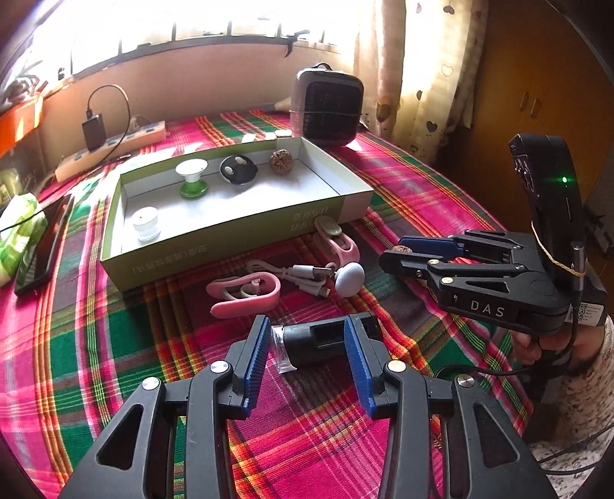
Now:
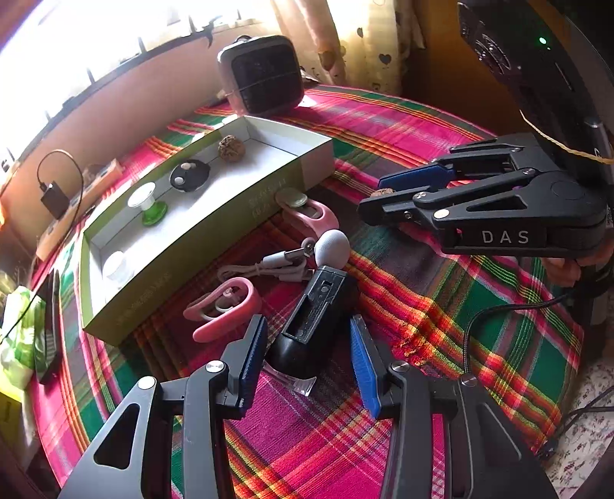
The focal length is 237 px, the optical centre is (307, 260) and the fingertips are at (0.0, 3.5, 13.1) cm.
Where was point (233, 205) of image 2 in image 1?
[280, 213]
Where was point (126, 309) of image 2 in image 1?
[149, 262]
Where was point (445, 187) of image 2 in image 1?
[452, 260]
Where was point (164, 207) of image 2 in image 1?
[206, 187]
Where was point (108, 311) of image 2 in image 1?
[131, 257]
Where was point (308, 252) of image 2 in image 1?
[331, 274]
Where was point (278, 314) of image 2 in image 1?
[290, 315]
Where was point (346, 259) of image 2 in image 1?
[358, 290]
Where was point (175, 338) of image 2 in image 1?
[186, 305]
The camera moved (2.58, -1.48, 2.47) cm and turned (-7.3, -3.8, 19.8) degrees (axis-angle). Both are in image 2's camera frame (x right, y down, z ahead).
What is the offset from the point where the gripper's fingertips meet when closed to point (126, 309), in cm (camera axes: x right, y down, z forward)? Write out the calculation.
Same point in image 1: (149, 262)
Lens distortion: too large to triangulate
Depth ≈ 12.3 cm
Right of the camera ≈ -12.2 cm
Down from the camera ≈ 3.3 cm
Offset = (right, down, depth) − fingertips = (-12.2, 3.3, 12.3) − (0.0, 3.5, 13.1) = (-12.2, -0.2, -0.8) cm
Between the fingers? no
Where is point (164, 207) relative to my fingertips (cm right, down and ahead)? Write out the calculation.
Same point in image 1: (206, 187)
Lens distortion: too large to triangulate
Depth ≈ 20.7 cm
Right of the camera ≈ -14.6 cm
Down from the camera ≈ -5.5 cm
Offset = (right, down, depth) − fingertips = (-14.6, -5.5, 20.7) − (0.0, 3.5, 13.1) = (-14.6, -9.0, 7.6) cm
Between the fingers? no
